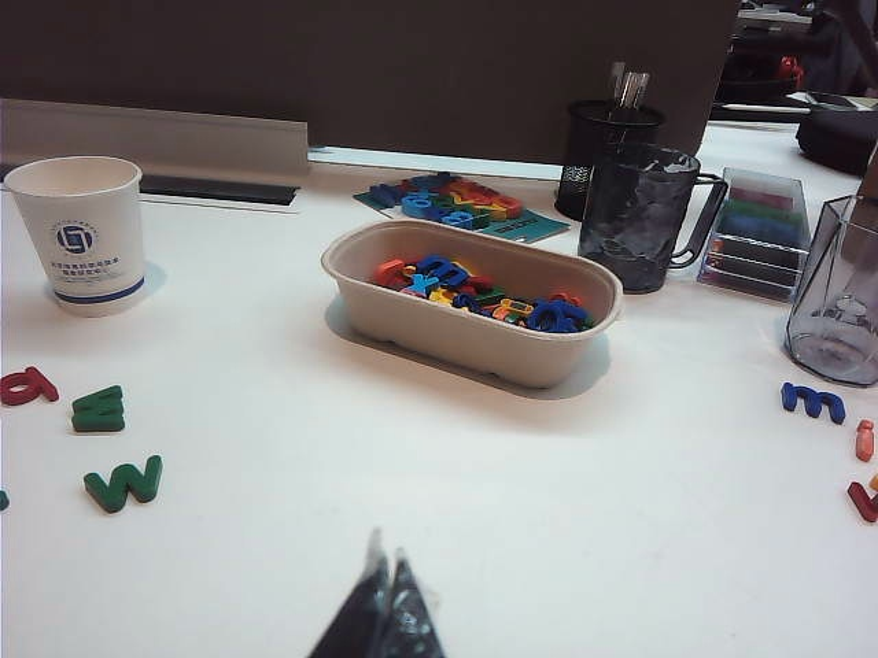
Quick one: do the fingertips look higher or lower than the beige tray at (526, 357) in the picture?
The fingertips are lower in the picture.
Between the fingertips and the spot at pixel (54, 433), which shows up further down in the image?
The fingertips are further down in the image.
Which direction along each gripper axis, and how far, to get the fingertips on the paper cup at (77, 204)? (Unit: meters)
Go 0.208 m to the left, 0.046 m down and 0.276 m forward.
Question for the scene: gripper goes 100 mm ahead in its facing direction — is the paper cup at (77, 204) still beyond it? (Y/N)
Y
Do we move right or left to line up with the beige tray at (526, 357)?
The answer is right.
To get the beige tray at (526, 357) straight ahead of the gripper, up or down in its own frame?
The gripper should go down.
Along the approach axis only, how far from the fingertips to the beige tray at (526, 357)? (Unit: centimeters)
Looks like 22.8 cm.
